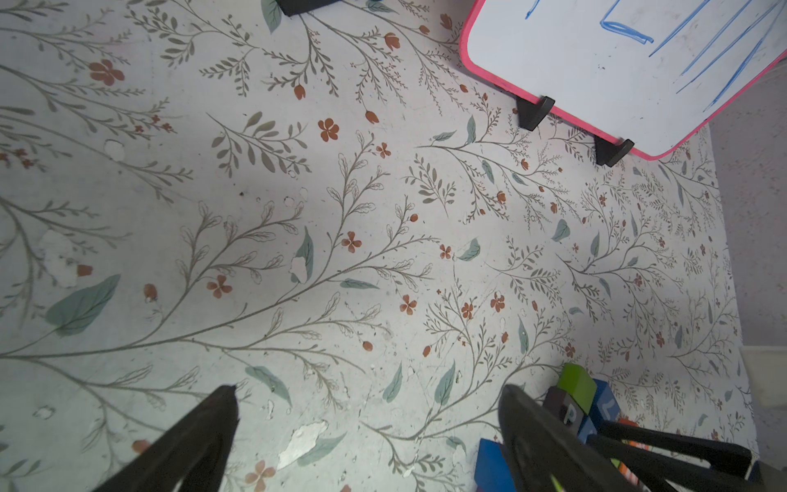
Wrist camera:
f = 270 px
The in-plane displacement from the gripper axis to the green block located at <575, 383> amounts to 183 millimetres to the right and 137 millimetres down.
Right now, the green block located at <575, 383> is 254 millimetres from the gripper tips.
